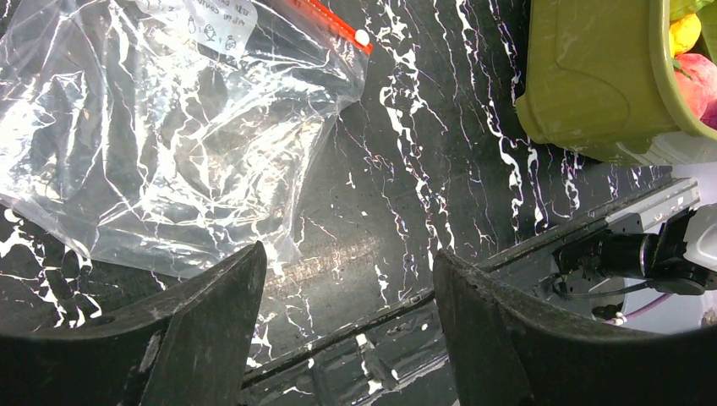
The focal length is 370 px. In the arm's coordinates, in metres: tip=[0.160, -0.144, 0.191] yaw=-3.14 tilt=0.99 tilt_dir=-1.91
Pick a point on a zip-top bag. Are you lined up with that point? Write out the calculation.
Zip-top bag: pixel (169, 127)
Spot straight below the gripper: (254, 234)
Error right in the image ≈ -0.067 m
Error up in the image ≈ 0.085 m
Image right, in the arm's axes = (cos(yaw), sin(yaw)) = (cos(-3.14), sin(-3.14)) = (-1.000, -0.002)
Image up, in the arm's axes = (-sin(yaw), cos(yaw)) = (0.002, -1.000)
Move = error right × image right + error up × image up = -0.067 × (-1.000, -0.002) + 0.085 × (0.002, -1.000) = (0.067, -0.085) m
New position = tip + move = (0.160, -0.144) + (0.067, -0.085) = (0.227, -0.229) m
Length of the move = √(0.067² + (-0.085)²) = 0.108 m
Lined up (within 0.02 m)? 0.108 ≥ 0.02, so no
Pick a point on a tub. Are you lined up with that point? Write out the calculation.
Tub: pixel (583, 76)
Spot straight below the gripper: (254, 234)
Error right in the image ≈ 0.306 m
Error up in the image ≈ 0.159 m
Image right, in the arm's axes = (cos(yaw), sin(yaw)) = (cos(-3.14), sin(-3.14)) = (-1.000, -0.002)
Image up, in the arm's axes = (-sin(yaw), cos(yaw)) = (0.002, -1.000)
Move = error right × image right + error up × image up = 0.306 × (-1.000, -0.002) + 0.159 × (0.002, -1.000) = (-0.306, -0.160) m
New position = tip + move = (0.160, -0.144) + (-0.306, -0.160) = (-0.146, -0.304) m
Length of the move = √((-0.306)² + (-0.160)²) = 0.345 m
Lined up (within 0.02 m)? 0.345 ≥ 0.02, so no
